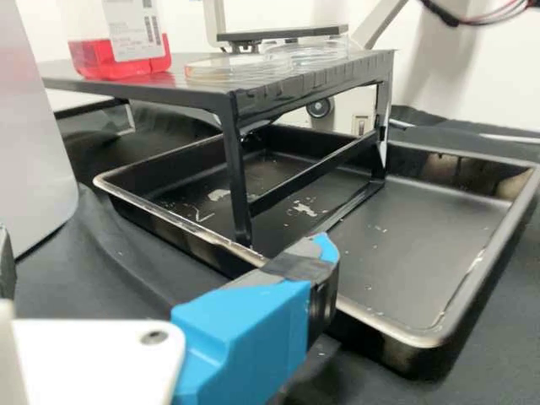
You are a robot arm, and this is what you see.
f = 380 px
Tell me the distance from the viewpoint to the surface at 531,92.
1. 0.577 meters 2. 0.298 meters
1
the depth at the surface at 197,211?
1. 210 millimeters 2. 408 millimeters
2
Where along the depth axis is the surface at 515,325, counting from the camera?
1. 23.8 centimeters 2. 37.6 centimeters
1
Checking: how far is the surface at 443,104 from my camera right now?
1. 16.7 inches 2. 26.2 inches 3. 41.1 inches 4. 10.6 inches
2
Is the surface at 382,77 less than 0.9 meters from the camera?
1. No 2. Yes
2
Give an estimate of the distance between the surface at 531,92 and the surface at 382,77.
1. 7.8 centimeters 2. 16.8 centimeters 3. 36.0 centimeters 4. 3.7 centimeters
3
